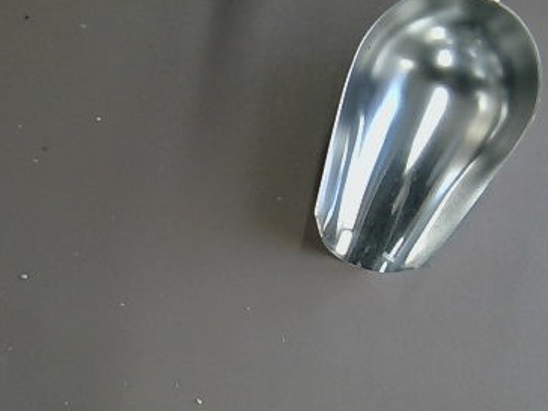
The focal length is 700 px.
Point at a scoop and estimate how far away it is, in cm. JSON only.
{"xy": [438, 98], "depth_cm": 37.1}
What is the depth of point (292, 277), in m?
0.389
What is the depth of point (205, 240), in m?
0.386
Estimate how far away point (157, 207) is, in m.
0.385
